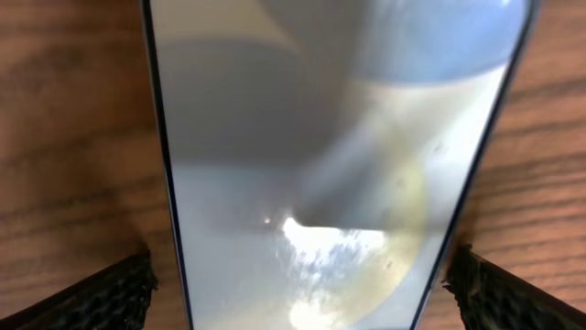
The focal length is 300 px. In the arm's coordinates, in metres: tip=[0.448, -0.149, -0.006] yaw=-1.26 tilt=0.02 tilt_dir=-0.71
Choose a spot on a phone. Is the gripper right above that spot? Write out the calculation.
Phone: at (330, 97)
Where the gripper would land: (290, 268)
Offset right in the picture ≈ 0.008 m
Offset up in the picture ≈ 0.055 m
Picture right, in the arm's axes = (cos(yaw), sin(yaw)) = (cos(-1.26), sin(-1.26)) = (0.306, -0.952)
Picture up, in the arm's axes = (-sin(yaw), cos(yaw)) = (0.952, 0.306)
Move = offset right × picture right + offset up × picture up = 0.008 × (0.306, -0.952) + 0.055 × (0.952, 0.306) = (0.055, 0.009) m
Goal = tip + move = (0.448, -0.149) + (0.055, 0.009) = (0.503, -0.140) m
Distance to move = √(0.055² + 0.009²) = 0.056 m
Lined up (within 0.02 m)? 0.056 ≥ 0.02, so no
